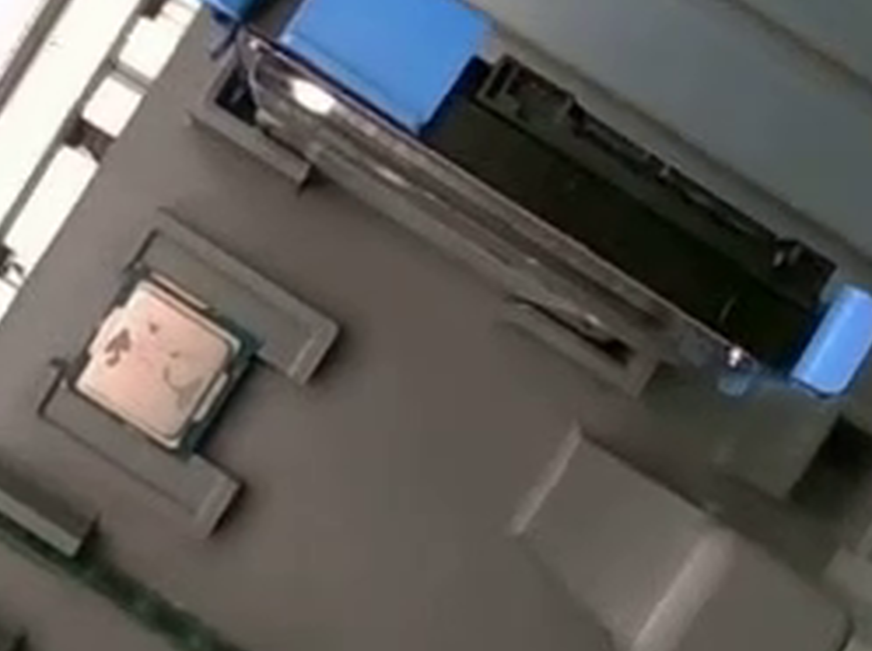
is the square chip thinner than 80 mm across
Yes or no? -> yes
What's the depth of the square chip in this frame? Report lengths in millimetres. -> I'd estimate 348 mm.
